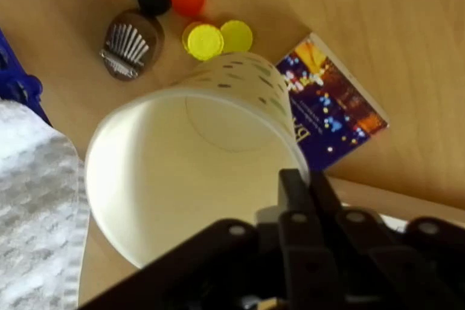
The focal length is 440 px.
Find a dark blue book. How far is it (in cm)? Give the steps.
Position in the image: (328, 109)
Edges: (283, 57), (353, 151)
Span in pixels = √((353 - 283)² + (151 - 57)²) = 117 px
Actual span ≈ 10.3 cm
Distance from the camera = focal length · actual span / span in pixels = 440 · 10.3 / 117 = 38.7 cm
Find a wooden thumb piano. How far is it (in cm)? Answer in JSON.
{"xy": [133, 46], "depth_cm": 41.2}
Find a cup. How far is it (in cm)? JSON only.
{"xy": [185, 184], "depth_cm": 22.1}
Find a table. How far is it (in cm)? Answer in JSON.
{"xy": [439, 75], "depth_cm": 37.7}
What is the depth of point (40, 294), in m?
0.326
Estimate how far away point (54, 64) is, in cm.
46.3
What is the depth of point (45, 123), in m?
0.396
